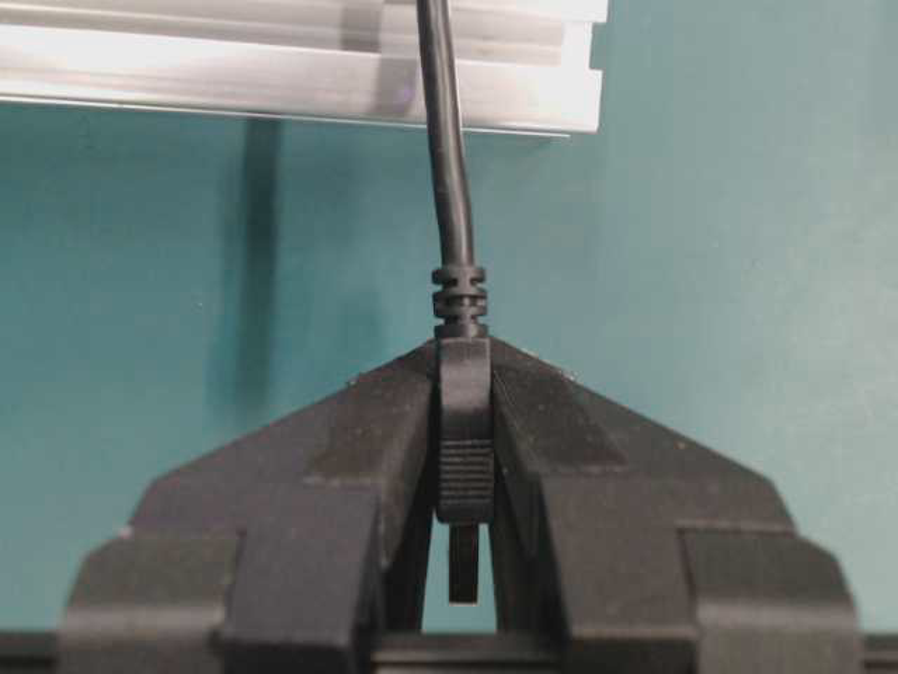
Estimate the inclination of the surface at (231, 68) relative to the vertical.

~84 degrees.

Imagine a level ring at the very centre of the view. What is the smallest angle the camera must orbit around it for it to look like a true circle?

~13 degrees.

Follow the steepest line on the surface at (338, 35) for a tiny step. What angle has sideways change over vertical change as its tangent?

~52 degrees.

